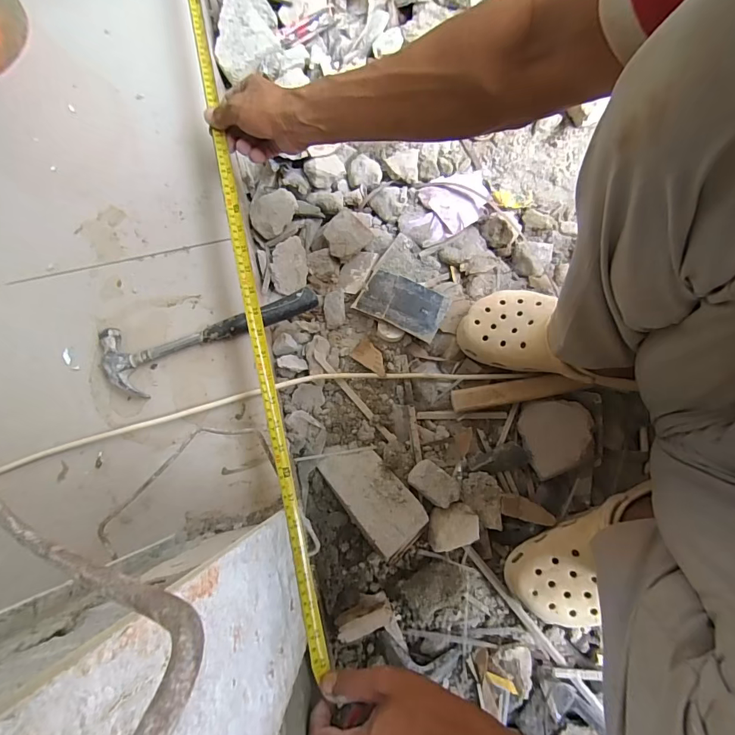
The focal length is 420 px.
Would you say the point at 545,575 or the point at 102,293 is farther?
the point at 102,293

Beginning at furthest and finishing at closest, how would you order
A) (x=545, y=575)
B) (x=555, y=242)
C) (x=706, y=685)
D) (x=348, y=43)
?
(x=348, y=43) → (x=555, y=242) → (x=545, y=575) → (x=706, y=685)

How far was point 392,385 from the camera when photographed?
0.587m

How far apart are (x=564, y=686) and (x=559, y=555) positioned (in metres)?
0.156

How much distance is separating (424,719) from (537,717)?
0.828 ft

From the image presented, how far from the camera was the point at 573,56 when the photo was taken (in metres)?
0.278

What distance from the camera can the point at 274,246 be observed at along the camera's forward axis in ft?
2.053

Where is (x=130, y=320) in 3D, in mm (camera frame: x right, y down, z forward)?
(-306, -61, 540)

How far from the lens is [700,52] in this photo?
145 mm

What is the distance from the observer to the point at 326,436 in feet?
1.845

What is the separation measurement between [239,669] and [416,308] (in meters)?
0.456

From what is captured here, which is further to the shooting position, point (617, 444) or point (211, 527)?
point (617, 444)

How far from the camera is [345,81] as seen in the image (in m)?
0.390

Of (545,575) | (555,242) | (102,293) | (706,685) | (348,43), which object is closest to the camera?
(706,685)

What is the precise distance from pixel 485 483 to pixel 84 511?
0.492 m

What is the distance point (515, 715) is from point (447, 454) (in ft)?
1.035

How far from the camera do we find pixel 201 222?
0.565m

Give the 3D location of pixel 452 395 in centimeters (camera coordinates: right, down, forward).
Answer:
(11.6, 3.9, 56.9)

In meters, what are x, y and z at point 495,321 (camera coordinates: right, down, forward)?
(0.166, -0.059, 0.542)

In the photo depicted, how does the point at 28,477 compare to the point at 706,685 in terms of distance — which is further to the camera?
the point at 28,477

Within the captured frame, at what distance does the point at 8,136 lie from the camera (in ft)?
1.959

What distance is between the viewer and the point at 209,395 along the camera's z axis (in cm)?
51.8

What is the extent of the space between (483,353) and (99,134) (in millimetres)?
620
